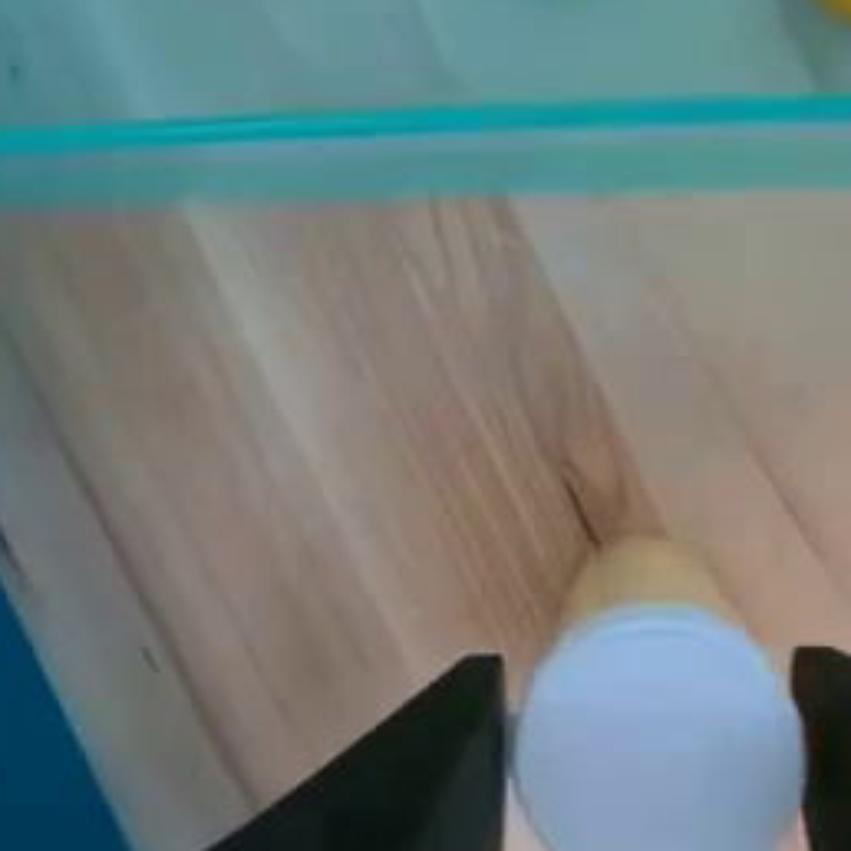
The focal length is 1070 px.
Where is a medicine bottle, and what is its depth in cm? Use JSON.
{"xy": [658, 743], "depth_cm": 9.6}
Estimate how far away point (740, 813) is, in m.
0.096
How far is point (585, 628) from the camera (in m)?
0.099
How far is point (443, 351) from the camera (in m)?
0.158
